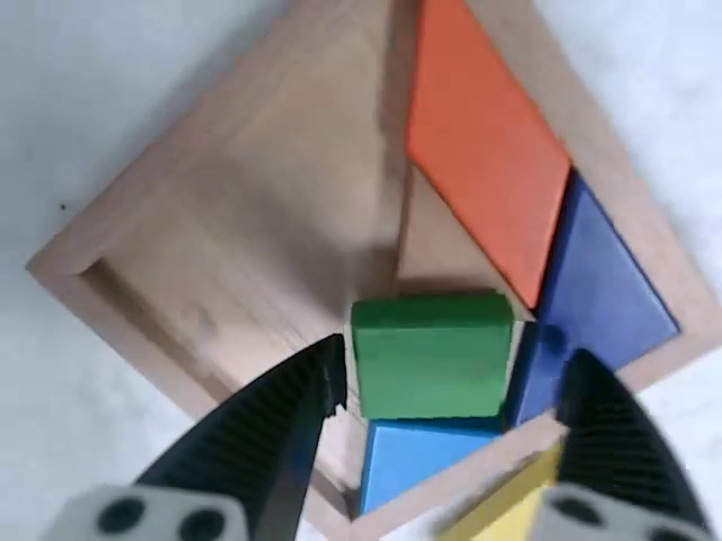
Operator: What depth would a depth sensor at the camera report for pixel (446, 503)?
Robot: The camera is separated from pixel (446, 503) by 15.3 centimetres.
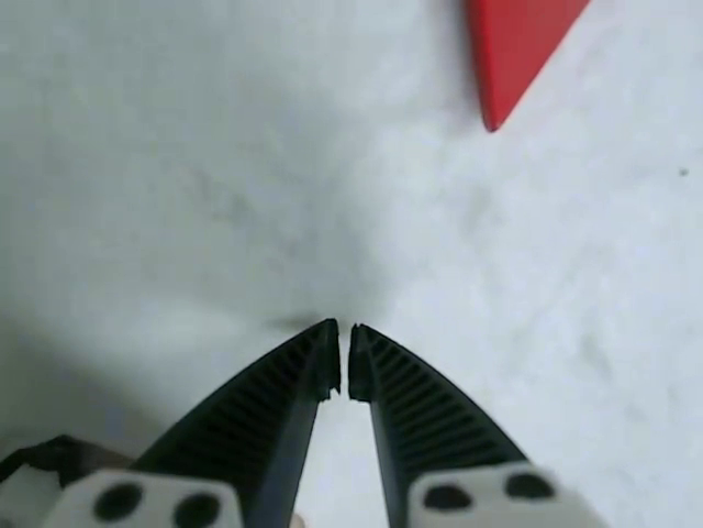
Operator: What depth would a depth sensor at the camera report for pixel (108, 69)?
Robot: The camera is separated from pixel (108, 69) by 10.0 centimetres.
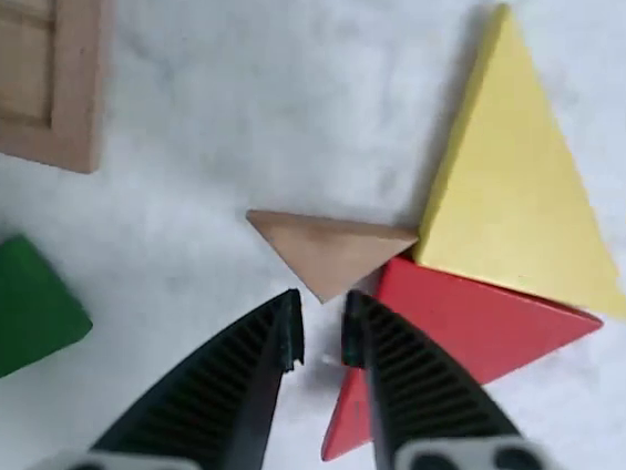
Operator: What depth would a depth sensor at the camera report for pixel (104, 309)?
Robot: The camera is separated from pixel (104, 309) by 15.7 centimetres.
